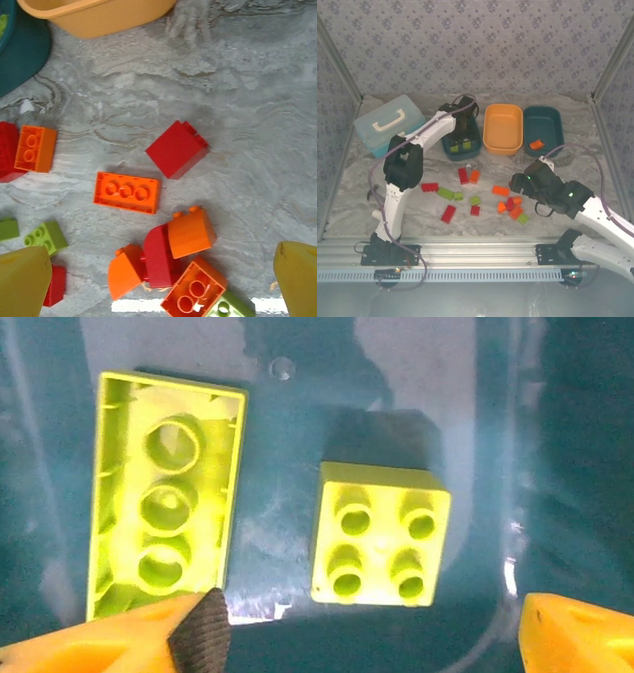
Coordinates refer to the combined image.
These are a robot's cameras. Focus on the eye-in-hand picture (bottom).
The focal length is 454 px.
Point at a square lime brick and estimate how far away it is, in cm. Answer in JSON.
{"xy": [380, 550], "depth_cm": 10.9}
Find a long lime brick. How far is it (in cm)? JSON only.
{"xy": [165, 497], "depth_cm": 10.9}
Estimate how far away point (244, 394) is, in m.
0.104
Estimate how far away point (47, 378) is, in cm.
10.7
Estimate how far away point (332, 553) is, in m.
0.108
